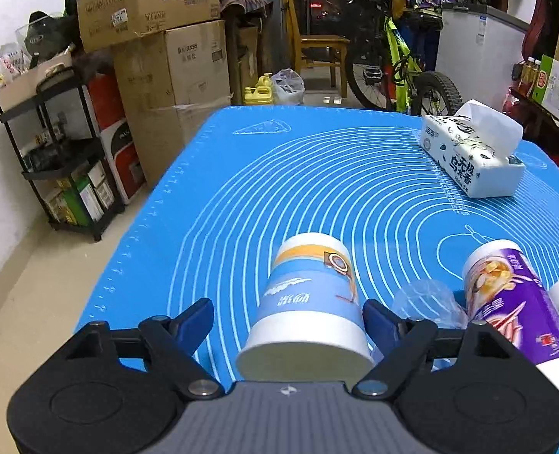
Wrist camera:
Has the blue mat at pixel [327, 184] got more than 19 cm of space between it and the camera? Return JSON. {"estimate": true}
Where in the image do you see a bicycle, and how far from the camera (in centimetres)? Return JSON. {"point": [401, 64], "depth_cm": 90.9}
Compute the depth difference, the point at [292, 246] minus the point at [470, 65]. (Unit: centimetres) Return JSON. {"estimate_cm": -86.8}
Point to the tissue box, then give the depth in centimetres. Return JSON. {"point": [474, 160], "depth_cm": 25.6}
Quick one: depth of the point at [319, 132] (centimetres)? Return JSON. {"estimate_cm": 39.7}
